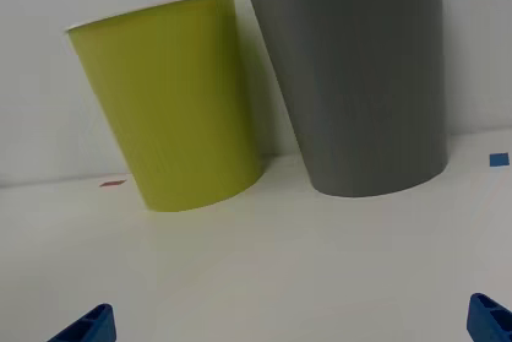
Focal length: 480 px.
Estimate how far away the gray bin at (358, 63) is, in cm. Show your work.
Real size: about 16.2 cm
Edges: (282, 91), (442, 56)
Apparent size = sqrt((442 - 282)^2 + (91 - 56)^2) = 164 px
Depth = focal length * real size / apparent size = 480 * 16.2 / 164 = 47.4 cm
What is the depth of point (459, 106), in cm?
60.1
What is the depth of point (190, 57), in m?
0.52
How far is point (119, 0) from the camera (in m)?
0.67
